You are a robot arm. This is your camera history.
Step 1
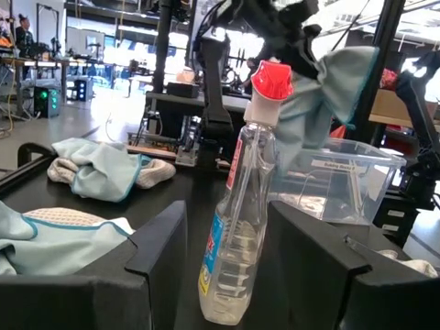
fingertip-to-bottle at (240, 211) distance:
166 mm
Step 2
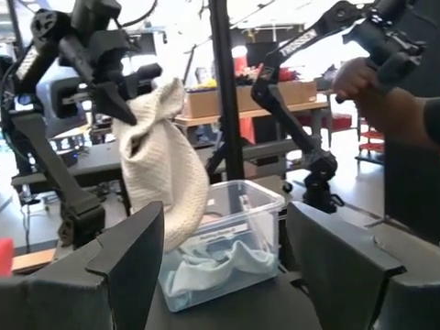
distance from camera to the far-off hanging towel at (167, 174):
418 mm
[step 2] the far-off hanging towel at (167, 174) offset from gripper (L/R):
left 59 mm
